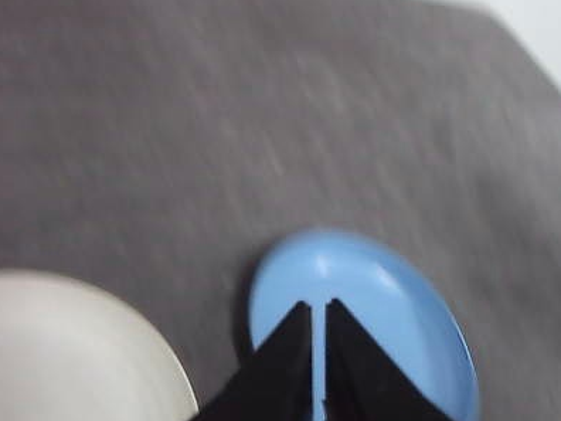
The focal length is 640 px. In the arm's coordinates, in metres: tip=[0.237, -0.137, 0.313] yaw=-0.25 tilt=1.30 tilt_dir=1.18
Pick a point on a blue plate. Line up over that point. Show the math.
Blue plate: pixel (401, 321)
Going straight down, the gripper lands: below the image
Offset right in the image: about 0.216 m
Offset up in the image: about 0.271 m
Image right, in the arm's axes = (cos(yaw), sin(yaw)) = (cos(-0.25), sin(-0.25)) = (0.969, -0.247)
Image up, in the arm's axes = (-sin(yaw), cos(yaw)) = (0.247, 0.969)
Move = offset right * image right + offset up * image up = 0.216 * (0.969, -0.247) + 0.271 * (0.247, 0.969) = (0.276, 0.209) m
New position = tip + move = (0.237, -0.137) + (0.276, 0.209) = (0.513, 0.072) m
Length of the move = sqrt(0.276^2 + 0.209^2) = 0.346 m
Lined up to begin with (within 0.02 m)? 0.346 >= 0.02, so no
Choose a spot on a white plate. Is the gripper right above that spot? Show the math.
White plate: pixel (4, 384)
Going straight down, the gripper lands: below the image
Offset right in the image: about -0.059 m
Offset up in the image: about 0.133 m
Image right, in the arm's axes = (cos(yaw), sin(yaw)) = (cos(-0.25), sin(-0.25)) = (0.969, -0.247)
Image up, in the arm's axes = (-sin(yaw), cos(yaw)) = (0.247, 0.969)
Move = offset right * image right + offset up * image up = -0.059 * (0.969, -0.247) + 0.133 * (0.247, 0.969) = (-0.024, 0.143) m
New position = tip + move = (0.237, -0.137) + (-0.024, 0.143) = (0.213, 0.006) m
Length of the move = sqrt((-0.024)^2 + 0.143^2) = 0.145 m
Lined up (within 0.02 m)? 0.145 >= 0.02, so no
